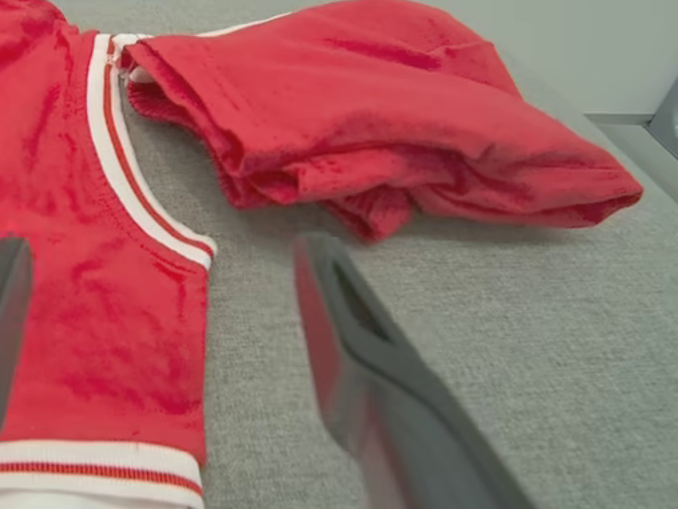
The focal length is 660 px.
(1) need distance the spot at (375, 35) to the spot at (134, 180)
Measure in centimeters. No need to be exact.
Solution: Looks like 12 cm.
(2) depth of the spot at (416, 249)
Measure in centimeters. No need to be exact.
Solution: Somewhere near 27 cm.
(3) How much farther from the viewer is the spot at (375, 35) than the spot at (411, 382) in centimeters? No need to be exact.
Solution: It's 21 cm deeper.
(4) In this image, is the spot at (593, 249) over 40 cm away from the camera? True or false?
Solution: false
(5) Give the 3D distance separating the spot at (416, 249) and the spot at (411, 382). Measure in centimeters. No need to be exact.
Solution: 18 cm
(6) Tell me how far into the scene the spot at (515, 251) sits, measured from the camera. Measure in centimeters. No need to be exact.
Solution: Roughly 28 cm.
